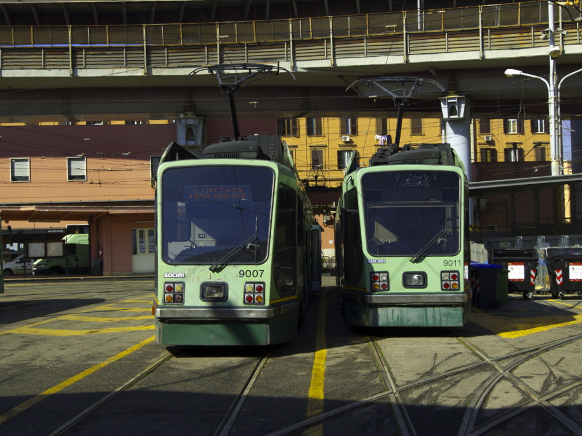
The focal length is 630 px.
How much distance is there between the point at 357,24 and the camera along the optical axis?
87.2ft

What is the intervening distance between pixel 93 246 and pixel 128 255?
7.26 ft

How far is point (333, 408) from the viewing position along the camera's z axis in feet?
19.1

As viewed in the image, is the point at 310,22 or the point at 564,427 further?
the point at 310,22

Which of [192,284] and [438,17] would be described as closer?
[192,284]

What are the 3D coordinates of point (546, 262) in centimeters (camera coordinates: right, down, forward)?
(724, 125, 1768)

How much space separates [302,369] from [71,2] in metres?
26.3

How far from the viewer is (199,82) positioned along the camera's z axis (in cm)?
2763

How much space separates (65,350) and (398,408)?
18.6 feet

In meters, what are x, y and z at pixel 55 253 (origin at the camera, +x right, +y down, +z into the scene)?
(-15.59, 2.34, 41.70)

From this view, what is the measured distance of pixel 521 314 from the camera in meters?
13.8

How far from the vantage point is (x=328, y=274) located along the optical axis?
116 ft

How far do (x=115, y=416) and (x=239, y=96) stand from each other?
2377 cm

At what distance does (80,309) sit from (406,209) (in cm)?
981

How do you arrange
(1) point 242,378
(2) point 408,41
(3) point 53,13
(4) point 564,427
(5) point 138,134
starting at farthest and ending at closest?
(5) point 138,134 → (3) point 53,13 → (2) point 408,41 → (1) point 242,378 → (4) point 564,427

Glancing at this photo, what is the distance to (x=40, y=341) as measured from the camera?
10.3m

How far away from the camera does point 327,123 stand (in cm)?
5099

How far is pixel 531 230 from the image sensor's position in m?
30.9

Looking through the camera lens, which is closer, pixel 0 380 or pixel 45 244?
pixel 0 380

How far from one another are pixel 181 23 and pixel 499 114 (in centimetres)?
1578

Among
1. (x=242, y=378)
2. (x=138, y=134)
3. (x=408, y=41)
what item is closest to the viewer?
(x=242, y=378)

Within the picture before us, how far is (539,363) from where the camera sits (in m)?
7.85

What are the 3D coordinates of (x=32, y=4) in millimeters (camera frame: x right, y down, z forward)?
(-12109, -9983, 29511)
